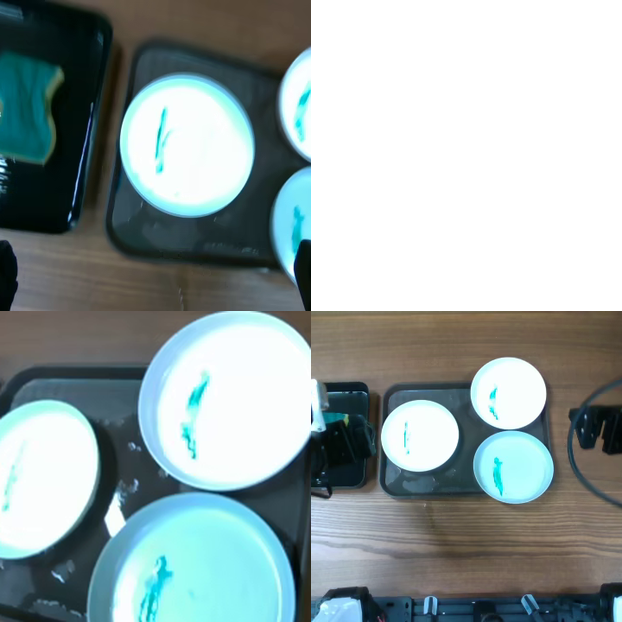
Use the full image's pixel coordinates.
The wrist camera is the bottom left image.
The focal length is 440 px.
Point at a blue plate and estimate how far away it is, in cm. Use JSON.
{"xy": [210, 568], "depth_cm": 39.4}
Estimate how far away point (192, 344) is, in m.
0.465
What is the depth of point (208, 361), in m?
0.464
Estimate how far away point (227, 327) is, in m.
0.453
